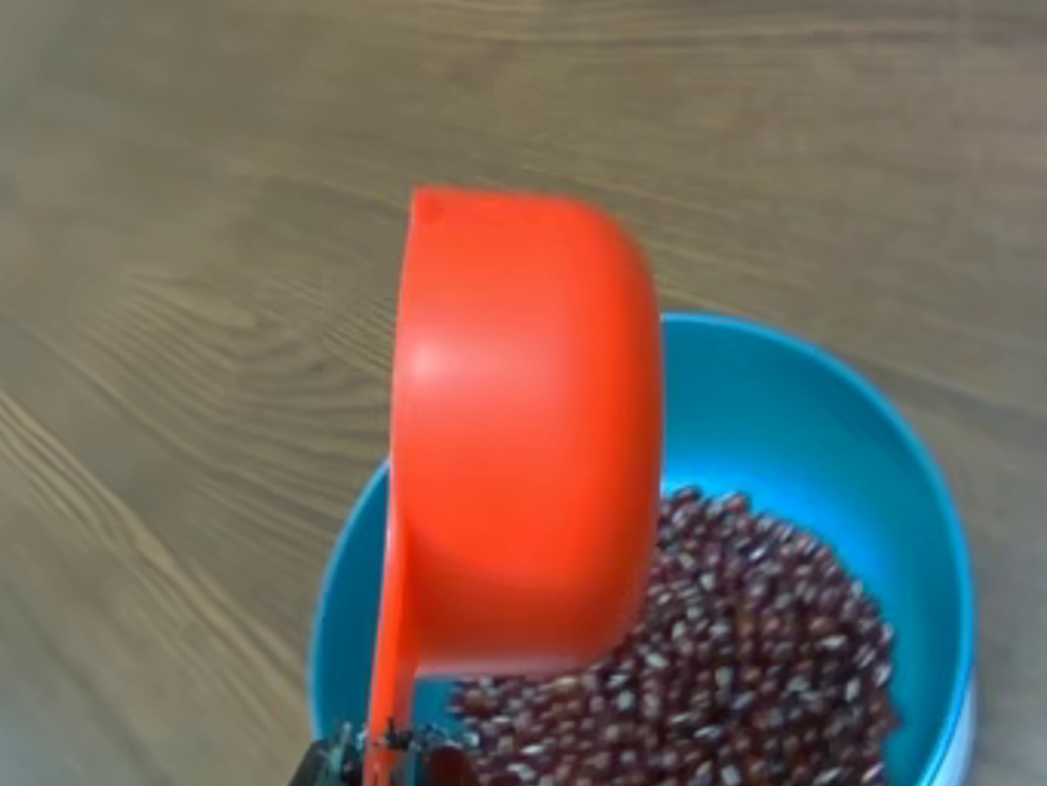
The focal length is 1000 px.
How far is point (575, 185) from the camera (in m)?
0.472
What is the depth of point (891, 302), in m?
0.359
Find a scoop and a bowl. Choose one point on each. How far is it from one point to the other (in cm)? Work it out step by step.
Scoop: pixel (526, 330), depth ≈ 10.2 cm
Bowl: pixel (784, 431), depth ≈ 27.6 cm
Offset across the image ≈ 9.2 cm
Depth offset = 27.6 - 10.2 = 17.4 cm
Total distance = sqrt(offset across the image^2 + depth offset^2) = sqrt(9.2^2 + 17.4^2) = 19.7 cm
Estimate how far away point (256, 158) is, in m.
0.630
